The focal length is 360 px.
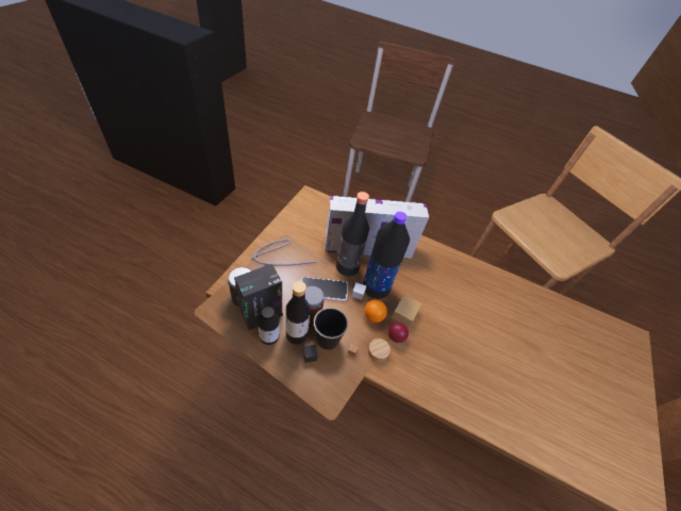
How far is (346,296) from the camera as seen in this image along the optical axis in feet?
3.563

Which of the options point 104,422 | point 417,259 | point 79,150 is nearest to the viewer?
point 417,259

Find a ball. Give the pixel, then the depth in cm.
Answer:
(398, 332), 97.9 cm

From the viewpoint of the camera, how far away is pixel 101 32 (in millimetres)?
1659

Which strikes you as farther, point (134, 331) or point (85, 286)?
point (85, 286)

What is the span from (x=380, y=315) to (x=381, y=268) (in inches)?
5.21

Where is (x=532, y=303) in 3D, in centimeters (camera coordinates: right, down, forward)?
(61.5, 15.5, 116.4)

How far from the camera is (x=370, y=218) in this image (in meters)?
1.079

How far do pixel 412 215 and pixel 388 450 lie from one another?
97.7 cm

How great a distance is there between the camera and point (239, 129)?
2.735m

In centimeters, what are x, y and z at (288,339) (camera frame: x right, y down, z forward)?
(-13.8, 22.3, 97.0)

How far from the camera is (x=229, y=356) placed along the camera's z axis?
1.623 m

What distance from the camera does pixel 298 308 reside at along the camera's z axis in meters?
0.857

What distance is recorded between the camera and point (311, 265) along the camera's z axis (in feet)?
3.786

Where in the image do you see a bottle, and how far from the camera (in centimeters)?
(386, 257), 95.2 centimeters

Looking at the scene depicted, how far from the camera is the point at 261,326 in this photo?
0.904 meters

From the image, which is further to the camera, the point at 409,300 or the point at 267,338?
the point at 409,300

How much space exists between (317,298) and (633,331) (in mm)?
1008

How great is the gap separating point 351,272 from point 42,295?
1547mm
